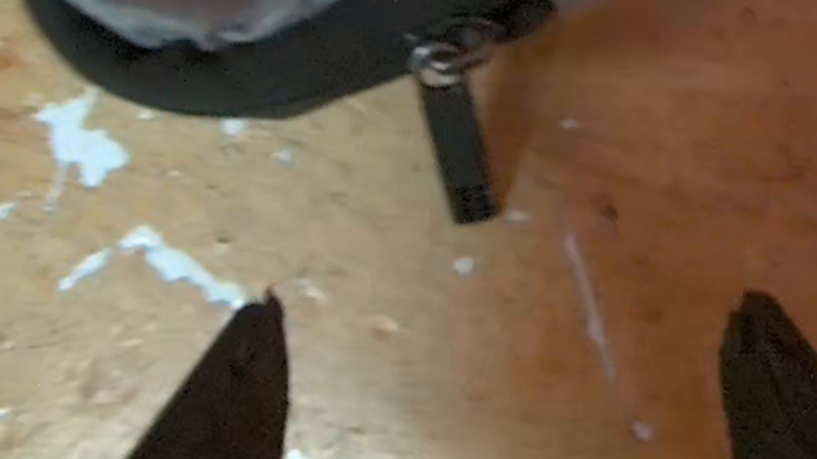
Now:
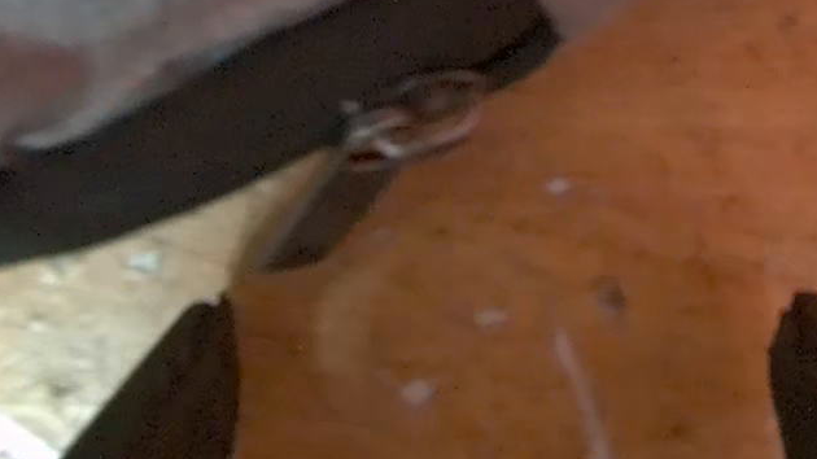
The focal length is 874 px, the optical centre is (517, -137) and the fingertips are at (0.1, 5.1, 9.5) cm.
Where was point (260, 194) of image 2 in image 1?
[357, 107]
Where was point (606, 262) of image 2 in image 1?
[603, 184]
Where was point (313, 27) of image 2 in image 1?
out of view
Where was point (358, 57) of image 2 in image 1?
[417, 3]
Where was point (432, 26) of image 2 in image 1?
out of view
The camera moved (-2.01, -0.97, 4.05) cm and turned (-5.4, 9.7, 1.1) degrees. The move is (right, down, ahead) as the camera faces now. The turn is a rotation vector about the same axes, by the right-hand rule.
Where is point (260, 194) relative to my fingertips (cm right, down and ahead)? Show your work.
In image 1: (357, 107)
Lens distortion: small
With the camera's turn undone = (357, 107) rotated by (5.4, -9.7, -1.1) degrees = (207, 34)
Shift in y = 34 − 194 = -160 px
Pixels from centre = 34 − (-137) = 171 px
Depth = (focal length × move down − pixels from centre × move ahead) ÷ shift = (874 × (-0.97) − 171 × 4.05) ÷ (-160) = (-847.78 − 692.55) ÷ (-160) = -1540.33 ÷ (-160) = 9.6 cm
Right of the camera ≈ -2.8 cm
Down from the camera ≈ 3.4 cm
Offset = (right, down, depth) − fingertips = (-2.8, 3.4, 9.6) − (0.1, 5.1, 9.5) = (-2.9, -1.7, 0.1) cm
Is that point where the fingertips would close? maybe
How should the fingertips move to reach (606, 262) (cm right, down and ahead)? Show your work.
In image 1: (603, 184)
Lens distortion: small
With the camera's turn undone = (603, 184) rotated by (5.4, -9.7, -1.1) degrees = (459, 92)
Shift in y = 92 − 262 = -170 px
Pixels from centre = 92 − (-137) = 229 px
Depth = (focal length × move down − pixels from centre × move ahead) ÷ shift = (874 × (-0.97) − 229 × 4.05) ÷ (-170) = (-847.78 − 927.45) ÷ (-170) = -1775.23 ÷ (-170) = 10.4 cm
Right of the camera ≈ 1.1 cm
Down from the camera ≈ 4.5 cm
Offset = (right, down, depth) − fingertips = (1.1, 4.5, 10.4) − (0.1, 5.1, 9.5) = (1.0, -0.6, 0.9) cm
Is that point where the fingertips would close? maybe
